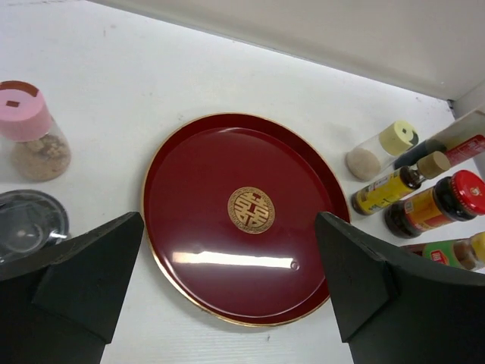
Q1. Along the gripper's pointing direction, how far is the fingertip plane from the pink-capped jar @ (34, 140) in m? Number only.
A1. 0.136

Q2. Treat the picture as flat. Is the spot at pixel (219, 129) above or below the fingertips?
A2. above

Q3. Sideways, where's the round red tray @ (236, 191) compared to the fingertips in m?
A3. right: 0.005

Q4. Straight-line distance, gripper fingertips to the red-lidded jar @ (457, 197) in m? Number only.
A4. 0.380

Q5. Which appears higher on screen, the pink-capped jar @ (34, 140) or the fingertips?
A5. the pink-capped jar @ (34, 140)

